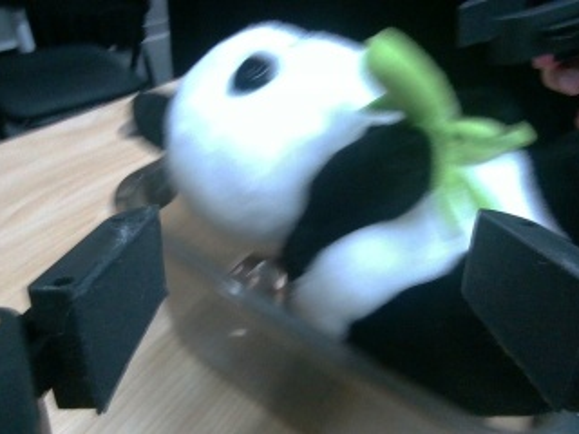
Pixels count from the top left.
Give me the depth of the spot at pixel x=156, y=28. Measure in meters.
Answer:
I'd say 2.414m.
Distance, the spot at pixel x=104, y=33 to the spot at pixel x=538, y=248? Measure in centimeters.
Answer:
Somewhere around 248.9cm.
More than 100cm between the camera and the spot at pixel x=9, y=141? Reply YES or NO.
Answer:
NO
